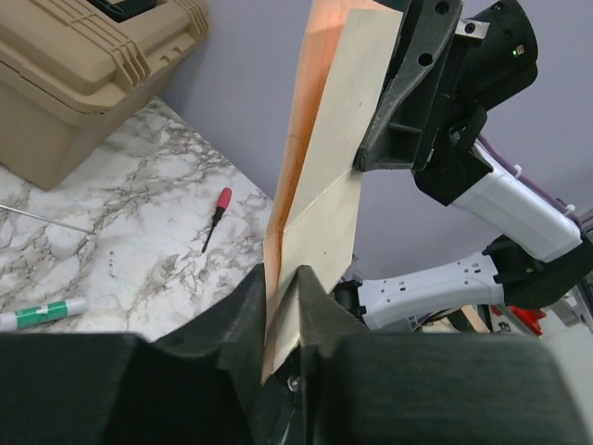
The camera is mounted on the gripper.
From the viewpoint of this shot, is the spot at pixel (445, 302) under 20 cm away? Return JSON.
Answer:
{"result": false}
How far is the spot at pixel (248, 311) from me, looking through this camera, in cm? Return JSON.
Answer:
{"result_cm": 9.6}
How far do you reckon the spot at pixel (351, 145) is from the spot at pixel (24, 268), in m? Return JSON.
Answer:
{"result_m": 0.454}
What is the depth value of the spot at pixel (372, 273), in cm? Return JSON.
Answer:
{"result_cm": 91.2}
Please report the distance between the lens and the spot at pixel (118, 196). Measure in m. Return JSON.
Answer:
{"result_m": 0.575}
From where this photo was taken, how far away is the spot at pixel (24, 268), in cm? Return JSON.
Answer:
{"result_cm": 43.1}
